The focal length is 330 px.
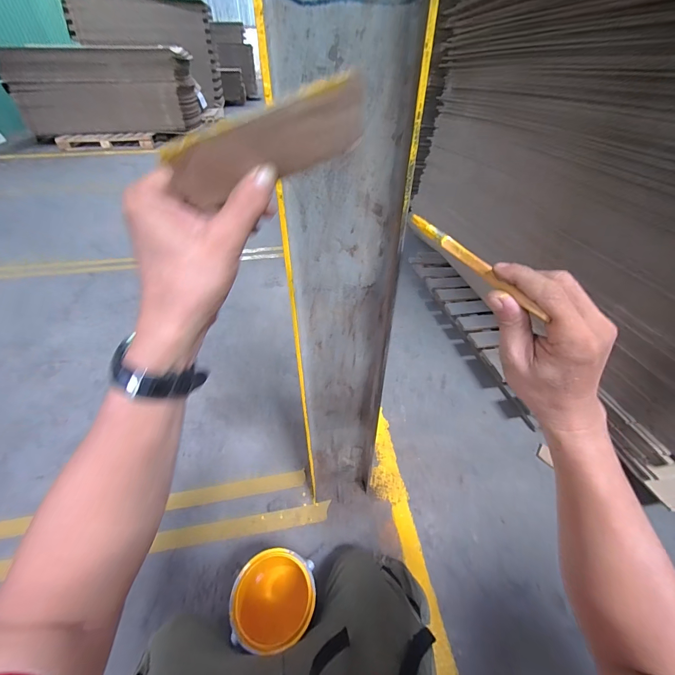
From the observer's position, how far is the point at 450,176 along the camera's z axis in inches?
68.22

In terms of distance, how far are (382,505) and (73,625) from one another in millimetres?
806

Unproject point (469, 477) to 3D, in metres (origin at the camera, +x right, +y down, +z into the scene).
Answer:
(0.392, 0.416, 0.965)

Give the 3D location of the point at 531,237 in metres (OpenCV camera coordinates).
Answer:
(0.779, -0.402, 1.310)

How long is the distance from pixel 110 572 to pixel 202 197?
0.903ft

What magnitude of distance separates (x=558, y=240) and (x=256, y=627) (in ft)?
4.760

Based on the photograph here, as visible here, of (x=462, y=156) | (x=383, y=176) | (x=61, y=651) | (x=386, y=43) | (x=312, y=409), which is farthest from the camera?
(x=462, y=156)

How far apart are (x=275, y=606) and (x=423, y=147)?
7.536 ft

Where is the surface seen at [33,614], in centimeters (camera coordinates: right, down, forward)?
(-19.8, 18.0, 21.3)

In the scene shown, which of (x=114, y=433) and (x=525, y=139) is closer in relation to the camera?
(x=114, y=433)

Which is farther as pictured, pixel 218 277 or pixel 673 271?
pixel 673 271

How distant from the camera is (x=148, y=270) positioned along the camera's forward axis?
0.676 feet

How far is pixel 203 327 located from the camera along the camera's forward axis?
0.236m

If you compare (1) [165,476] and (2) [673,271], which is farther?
(2) [673,271]

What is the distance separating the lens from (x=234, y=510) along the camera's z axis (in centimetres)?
90.6

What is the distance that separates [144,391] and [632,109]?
128.9 centimetres

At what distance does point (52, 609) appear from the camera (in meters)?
0.217

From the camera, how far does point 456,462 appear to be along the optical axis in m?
0.994

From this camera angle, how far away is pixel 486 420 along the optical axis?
1.080 metres

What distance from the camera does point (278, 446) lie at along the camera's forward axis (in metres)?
1.056

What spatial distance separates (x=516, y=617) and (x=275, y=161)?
0.981m

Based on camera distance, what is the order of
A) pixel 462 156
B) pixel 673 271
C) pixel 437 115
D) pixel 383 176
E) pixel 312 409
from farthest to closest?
pixel 437 115 → pixel 462 156 → pixel 673 271 → pixel 312 409 → pixel 383 176

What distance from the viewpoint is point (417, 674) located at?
50.3cm
